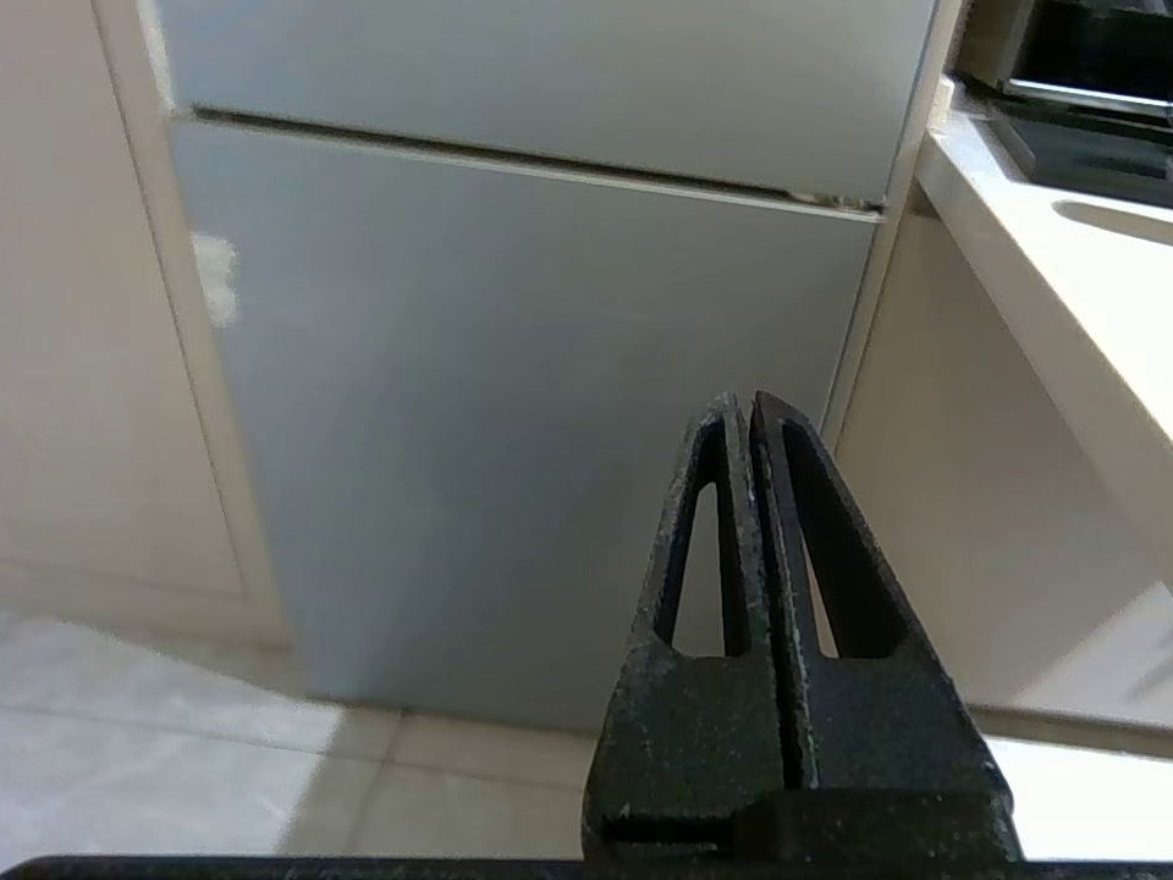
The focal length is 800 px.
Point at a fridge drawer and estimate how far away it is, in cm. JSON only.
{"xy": [717, 89], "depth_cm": 62.9}
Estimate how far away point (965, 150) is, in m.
0.659
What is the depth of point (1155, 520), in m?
0.314
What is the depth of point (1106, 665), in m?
1.140
